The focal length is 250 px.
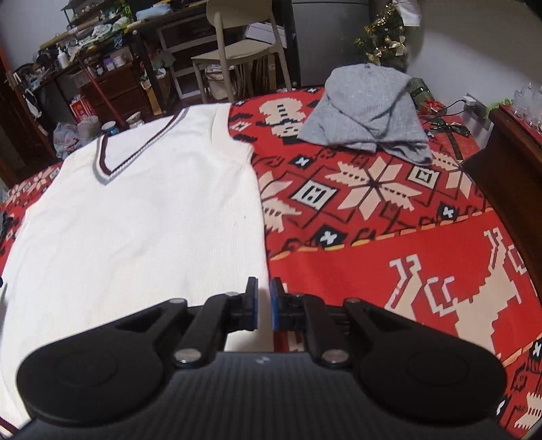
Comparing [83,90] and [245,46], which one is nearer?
[245,46]

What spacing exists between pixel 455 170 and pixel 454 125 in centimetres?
76.4

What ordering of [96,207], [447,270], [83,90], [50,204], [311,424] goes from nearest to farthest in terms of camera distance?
[311,424] → [447,270] → [96,207] → [50,204] → [83,90]

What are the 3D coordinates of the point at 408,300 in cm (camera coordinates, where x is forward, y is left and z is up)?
(16.1, -11.2, -6.0)

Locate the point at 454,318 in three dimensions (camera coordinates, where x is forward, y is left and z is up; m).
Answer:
(0.141, -0.149, -0.075)

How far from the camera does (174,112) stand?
1656 mm

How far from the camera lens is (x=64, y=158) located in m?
1.651

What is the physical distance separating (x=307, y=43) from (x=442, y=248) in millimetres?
1583

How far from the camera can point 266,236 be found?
0.219m

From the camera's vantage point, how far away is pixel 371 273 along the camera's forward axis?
0.594ft

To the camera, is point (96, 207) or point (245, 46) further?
point (245, 46)

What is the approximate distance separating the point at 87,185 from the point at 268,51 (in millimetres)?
1065

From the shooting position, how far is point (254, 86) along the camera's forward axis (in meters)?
1.520

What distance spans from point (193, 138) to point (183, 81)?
1786mm

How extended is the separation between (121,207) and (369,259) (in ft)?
0.900

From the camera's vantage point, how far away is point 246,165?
27.8 cm

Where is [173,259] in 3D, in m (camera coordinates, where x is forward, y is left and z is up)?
(0.212, 0.078, -0.033)

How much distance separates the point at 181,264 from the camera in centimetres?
20.6

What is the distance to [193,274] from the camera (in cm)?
19.7

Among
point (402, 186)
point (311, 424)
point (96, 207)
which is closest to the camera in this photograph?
point (311, 424)

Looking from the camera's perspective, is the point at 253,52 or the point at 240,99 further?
the point at 240,99

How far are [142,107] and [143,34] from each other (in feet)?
1.927

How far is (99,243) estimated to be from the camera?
0.241 m
